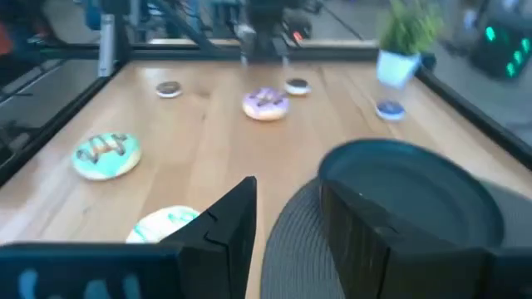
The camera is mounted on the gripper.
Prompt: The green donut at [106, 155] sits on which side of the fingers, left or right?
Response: left

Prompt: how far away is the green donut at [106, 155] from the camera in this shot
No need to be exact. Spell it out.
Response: thirty-four centimetres

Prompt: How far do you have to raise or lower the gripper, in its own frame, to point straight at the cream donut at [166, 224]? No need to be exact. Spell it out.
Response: down: ten centimetres

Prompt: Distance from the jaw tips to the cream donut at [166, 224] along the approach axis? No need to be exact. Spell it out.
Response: twelve centimetres

